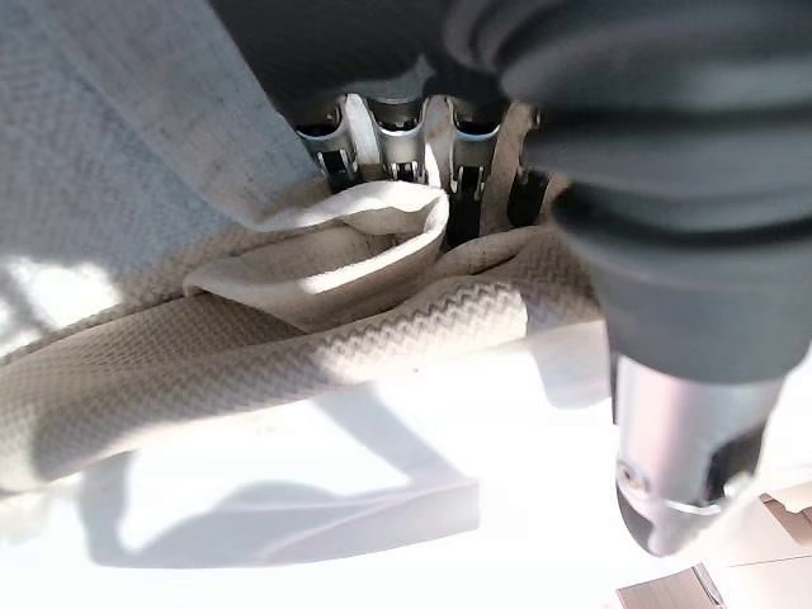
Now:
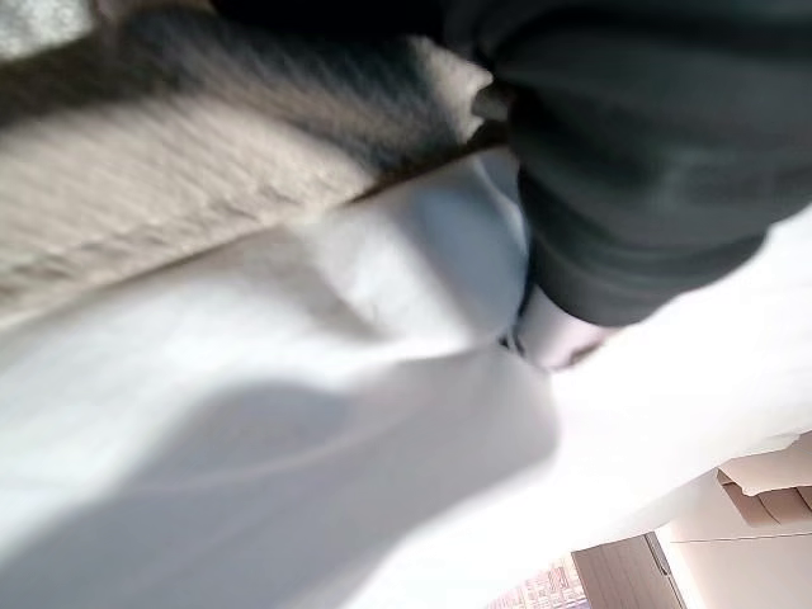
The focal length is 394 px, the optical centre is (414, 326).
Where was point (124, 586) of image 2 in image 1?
out of view
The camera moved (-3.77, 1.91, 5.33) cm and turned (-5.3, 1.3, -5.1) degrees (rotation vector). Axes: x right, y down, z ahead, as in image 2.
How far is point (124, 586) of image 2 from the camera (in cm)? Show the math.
Same point in image 1: out of view, so can't triangulate
Depth ≈ 10.1 cm
